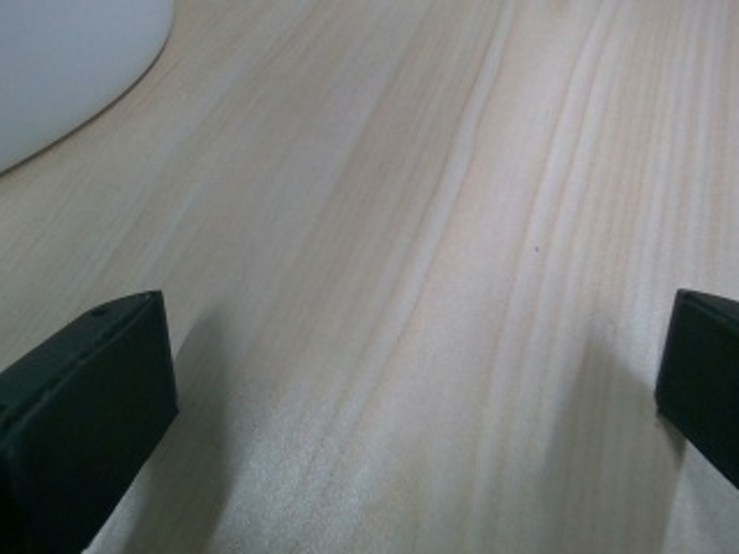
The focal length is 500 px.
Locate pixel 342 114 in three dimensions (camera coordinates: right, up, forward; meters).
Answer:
(-0.007, 0.043, 0.131)

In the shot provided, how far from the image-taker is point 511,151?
127 mm

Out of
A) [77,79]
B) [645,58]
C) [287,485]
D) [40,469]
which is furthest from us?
[645,58]

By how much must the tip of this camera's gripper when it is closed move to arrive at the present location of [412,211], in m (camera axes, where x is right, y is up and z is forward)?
(0.001, 0.023, 0.004)

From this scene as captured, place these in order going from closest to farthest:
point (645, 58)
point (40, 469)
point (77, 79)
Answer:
point (40, 469) → point (77, 79) → point (645, 58)

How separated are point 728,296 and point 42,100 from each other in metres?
0.161

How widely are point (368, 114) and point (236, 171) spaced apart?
0.038 metres

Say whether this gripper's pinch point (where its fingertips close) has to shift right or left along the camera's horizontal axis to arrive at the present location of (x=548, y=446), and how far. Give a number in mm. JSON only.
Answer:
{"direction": "right", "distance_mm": 25}

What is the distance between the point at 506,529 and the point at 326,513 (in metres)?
0.032

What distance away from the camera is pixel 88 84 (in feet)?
0.399

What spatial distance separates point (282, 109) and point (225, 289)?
0.053 meters

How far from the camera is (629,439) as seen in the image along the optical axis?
0.311 feet

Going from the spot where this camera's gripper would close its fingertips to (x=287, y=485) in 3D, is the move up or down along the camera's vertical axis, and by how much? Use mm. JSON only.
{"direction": "down", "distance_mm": 30}

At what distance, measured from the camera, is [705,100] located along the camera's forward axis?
0.136 meters

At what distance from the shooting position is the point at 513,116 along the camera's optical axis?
132 millimetres

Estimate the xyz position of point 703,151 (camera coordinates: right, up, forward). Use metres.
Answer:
(0.085, 0.032, 0.128)

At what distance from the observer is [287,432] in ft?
0.309

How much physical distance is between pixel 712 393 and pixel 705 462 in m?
0.034

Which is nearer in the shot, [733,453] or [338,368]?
[733,453]

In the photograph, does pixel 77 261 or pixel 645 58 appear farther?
pixel 645 58

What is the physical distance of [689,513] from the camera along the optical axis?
0.292 feet

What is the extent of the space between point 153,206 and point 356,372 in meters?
0.062

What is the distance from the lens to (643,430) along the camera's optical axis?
3.77 inches

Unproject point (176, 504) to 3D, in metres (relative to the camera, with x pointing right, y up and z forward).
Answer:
(-0.034, -0.040, 0.088)

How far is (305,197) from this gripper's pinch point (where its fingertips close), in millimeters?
36

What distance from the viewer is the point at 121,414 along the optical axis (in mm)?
71
